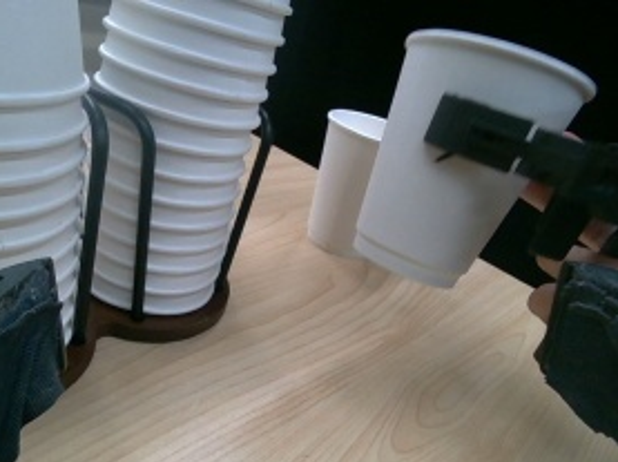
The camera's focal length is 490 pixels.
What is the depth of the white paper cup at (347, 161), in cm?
43.8
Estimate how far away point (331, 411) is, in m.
0.268
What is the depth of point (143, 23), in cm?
20.9
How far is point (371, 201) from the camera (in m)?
0.249
